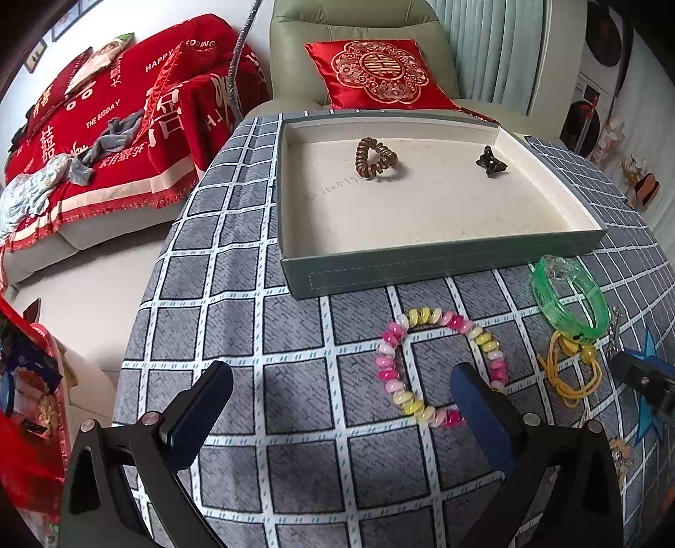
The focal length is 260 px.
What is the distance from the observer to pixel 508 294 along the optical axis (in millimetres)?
147

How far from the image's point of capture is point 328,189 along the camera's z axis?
0.204 meters

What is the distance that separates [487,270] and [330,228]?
113 millimetres

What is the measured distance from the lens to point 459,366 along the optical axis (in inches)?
3.97

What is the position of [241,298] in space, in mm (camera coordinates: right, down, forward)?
(-61, 6, 152)

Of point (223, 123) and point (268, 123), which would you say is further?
point (223, 123)

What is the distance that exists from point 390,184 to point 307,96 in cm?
81.9

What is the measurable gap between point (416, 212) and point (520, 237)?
82mm

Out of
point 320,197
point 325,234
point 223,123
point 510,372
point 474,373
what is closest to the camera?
point 474,373

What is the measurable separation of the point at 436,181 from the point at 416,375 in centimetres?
17.5

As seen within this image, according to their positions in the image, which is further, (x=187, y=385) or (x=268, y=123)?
(x=268, y=123)

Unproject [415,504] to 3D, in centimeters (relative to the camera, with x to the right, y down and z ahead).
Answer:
(3.4, 9.9, 8.5)

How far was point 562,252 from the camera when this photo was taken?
15.7cm

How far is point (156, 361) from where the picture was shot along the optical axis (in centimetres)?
12.7

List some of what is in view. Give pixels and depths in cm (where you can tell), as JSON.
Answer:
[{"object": "grey-green tray", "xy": [442, 257], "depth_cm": 13.5}, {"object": "red throw", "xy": [100, 125]}, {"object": "brown spiral hair tie", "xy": [373, 159]}, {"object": "yellow cord tie", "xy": [569, 371]}, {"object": "pink-and-yellow bead bracelet", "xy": [438, 363]}, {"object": "green bangle", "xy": [567, 295]}]

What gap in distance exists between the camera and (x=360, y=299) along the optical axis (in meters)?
0.148

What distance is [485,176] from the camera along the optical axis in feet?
0.735

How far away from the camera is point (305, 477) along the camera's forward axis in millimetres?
96
